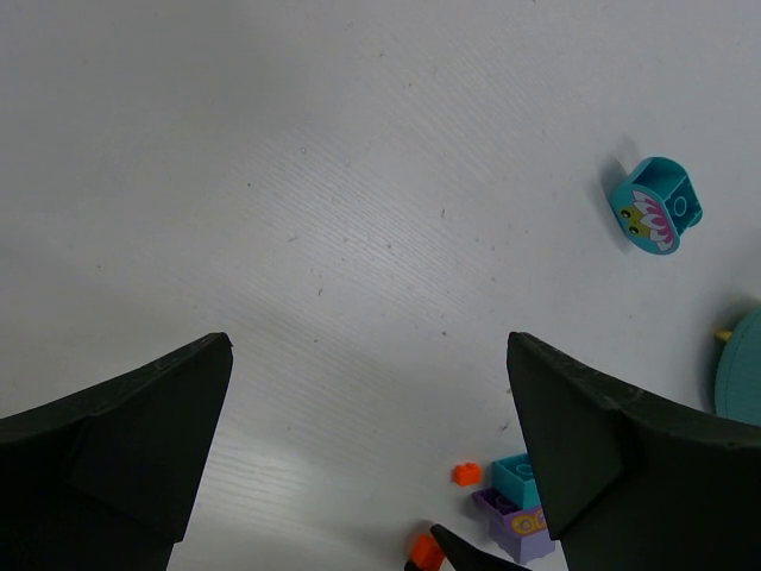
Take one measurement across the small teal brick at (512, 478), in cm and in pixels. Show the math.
Physical span: about 3.3 cm
Opposite edges: (507, 459), (520, 507)
Apparent span = sqrt((520 - 507)^2 + (507 - 459)^2) = 50 px
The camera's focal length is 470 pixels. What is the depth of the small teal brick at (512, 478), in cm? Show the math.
Distance from the camera = focal length * physical span / apparent span = 470 * 3.3 / 50 = 31.0 cm
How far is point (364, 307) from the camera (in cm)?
26.2
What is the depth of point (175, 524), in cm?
11.3
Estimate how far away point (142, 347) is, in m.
0.215
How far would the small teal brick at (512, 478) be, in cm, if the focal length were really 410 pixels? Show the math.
Distance from the camera = focal length * physical span / apparent span = 410 * 3.3 / 50 = 27.1 cm
